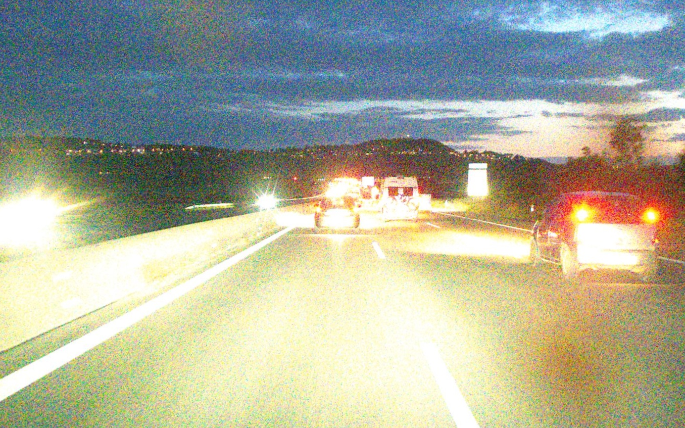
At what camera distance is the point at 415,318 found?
10.2 m

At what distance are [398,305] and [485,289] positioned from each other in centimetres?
254

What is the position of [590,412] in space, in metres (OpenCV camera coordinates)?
(1.81, 1.38, 5.82)

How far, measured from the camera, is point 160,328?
9348 millimetres

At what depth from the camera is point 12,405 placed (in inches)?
234

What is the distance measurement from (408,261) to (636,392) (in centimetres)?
1264

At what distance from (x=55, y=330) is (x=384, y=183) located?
3511 cm

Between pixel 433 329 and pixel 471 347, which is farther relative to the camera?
pixel 433 329

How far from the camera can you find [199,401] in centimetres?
605

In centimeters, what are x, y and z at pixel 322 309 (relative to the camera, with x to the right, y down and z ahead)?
(-27, 124, 1090)

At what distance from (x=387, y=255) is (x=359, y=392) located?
14.3 meters

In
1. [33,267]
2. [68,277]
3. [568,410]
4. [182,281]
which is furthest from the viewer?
[182,281]

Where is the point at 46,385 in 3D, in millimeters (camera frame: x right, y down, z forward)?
(-2401, 1325, 6591)

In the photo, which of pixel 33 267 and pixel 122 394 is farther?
pixel 33 267

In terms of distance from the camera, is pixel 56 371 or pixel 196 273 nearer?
pixel 56 371

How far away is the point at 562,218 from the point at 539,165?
61.1 meters

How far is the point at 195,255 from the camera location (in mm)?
17695

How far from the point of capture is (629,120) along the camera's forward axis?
161 ft

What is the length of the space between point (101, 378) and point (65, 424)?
54.6 inches

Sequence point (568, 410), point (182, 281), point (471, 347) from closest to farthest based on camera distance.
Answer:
point (568, 410), point (471, 347), point (182, 281)

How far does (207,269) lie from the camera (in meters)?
16.5

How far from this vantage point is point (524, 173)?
79.0 metres

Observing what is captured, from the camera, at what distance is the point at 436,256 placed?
2064 centimetres
